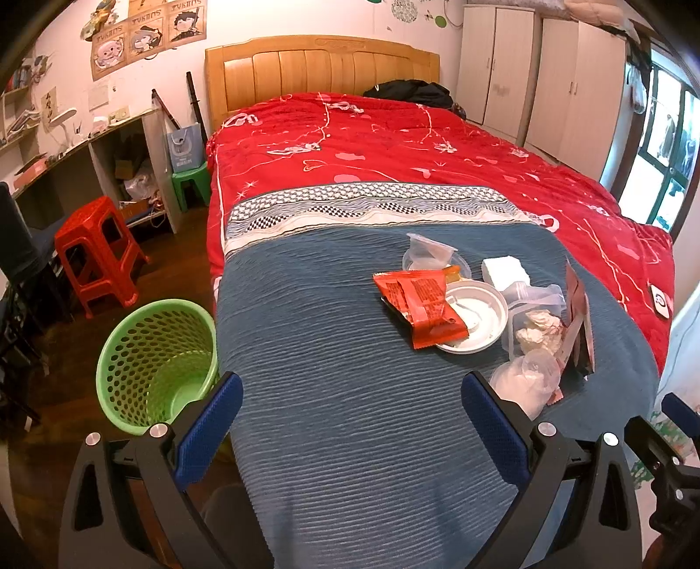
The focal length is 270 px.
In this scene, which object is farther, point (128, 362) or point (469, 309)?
point (128, 362)

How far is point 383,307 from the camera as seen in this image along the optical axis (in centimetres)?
30.2

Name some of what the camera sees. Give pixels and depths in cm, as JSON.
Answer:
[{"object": "white plastic lid", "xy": [476, 315], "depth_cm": 27.0}, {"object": "blue blanket", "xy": [332, 350], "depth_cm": 26.3}]

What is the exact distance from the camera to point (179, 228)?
1.35 meters

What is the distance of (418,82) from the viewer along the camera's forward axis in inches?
51.70

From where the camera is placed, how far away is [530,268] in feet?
1.19

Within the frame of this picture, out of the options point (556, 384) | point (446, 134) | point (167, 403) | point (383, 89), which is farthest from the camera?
point (383, 89)

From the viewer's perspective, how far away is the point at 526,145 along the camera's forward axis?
152.5 cm

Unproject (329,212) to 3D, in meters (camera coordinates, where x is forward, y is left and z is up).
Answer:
(0.458, 0.035, 0.150)

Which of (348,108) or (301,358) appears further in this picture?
(348,108)

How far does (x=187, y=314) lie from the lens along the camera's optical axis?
0.45 metres

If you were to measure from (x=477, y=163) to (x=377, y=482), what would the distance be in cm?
97.0

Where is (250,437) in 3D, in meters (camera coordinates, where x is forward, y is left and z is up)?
(0.204, 0.087, -0.124)

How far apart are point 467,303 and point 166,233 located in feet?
5.44

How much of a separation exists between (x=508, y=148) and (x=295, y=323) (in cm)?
148.0

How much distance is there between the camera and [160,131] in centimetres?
108.4

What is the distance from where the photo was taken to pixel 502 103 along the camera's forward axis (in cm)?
144.9

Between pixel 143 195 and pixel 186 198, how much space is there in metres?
0.34
